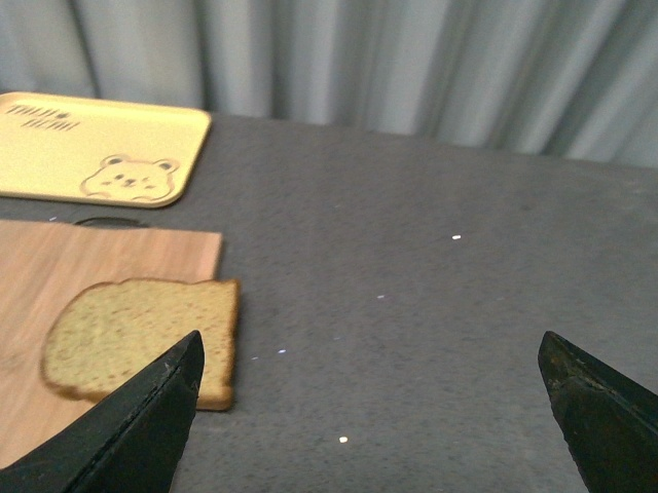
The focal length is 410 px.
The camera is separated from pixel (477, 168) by 636 mm.
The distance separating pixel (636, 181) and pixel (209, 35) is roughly 713 mm.
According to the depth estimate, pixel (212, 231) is 464 mm from the camera.
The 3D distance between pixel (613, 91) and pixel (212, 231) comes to 620 mm.
